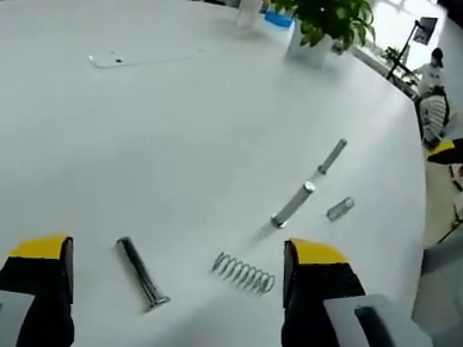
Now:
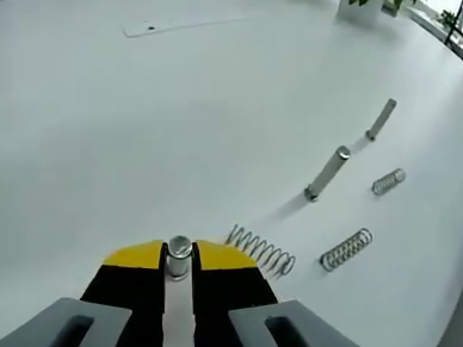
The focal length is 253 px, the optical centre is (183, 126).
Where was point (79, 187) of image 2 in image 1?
[65, 222]
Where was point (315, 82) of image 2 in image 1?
[271, 122]
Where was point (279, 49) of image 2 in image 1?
[238, 89]
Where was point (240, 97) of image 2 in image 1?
[207, 135]
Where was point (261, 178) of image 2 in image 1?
[234, 210]
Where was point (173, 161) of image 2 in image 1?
[154, 196]
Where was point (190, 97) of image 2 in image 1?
[162, 134]
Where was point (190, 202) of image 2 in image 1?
[175, 234]
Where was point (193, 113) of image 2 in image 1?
[167, 150]
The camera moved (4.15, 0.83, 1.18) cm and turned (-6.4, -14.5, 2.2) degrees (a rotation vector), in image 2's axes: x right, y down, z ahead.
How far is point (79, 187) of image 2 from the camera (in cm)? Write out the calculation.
Same point in image 1: (65, 222)
Lens distortion: too large to triangulate
Depth by eye: about 19.0 cm
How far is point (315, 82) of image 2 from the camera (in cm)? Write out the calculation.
Same point in image 1: (271, 122)
Lens distortion: too large to triangulate
Depth by eye: about 31.7 cm
